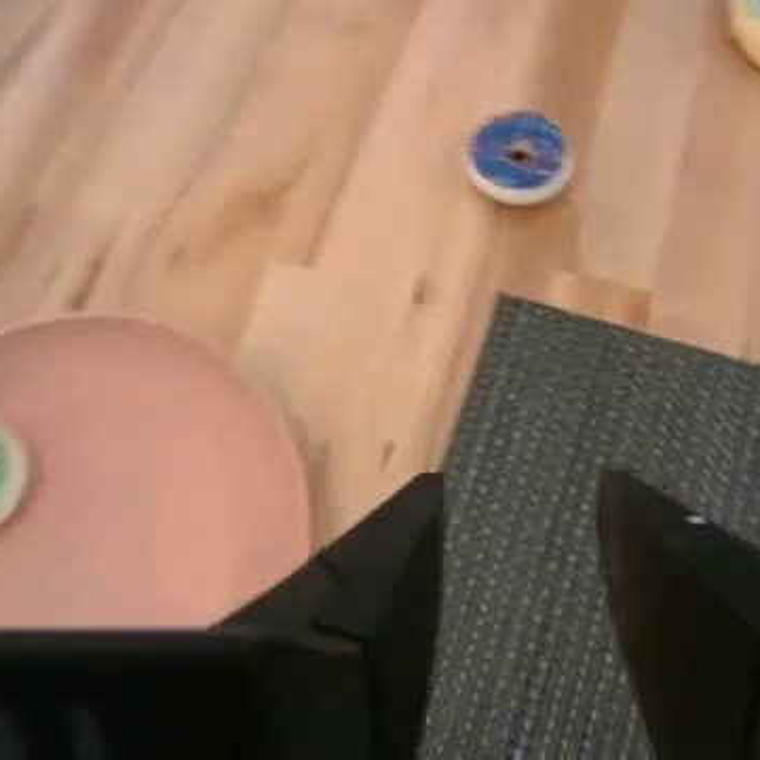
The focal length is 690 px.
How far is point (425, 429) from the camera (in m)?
0.292
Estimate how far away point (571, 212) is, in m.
0.327
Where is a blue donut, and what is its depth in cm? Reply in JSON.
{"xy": [518, 146], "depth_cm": 32.2}
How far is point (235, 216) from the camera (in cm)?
33.1
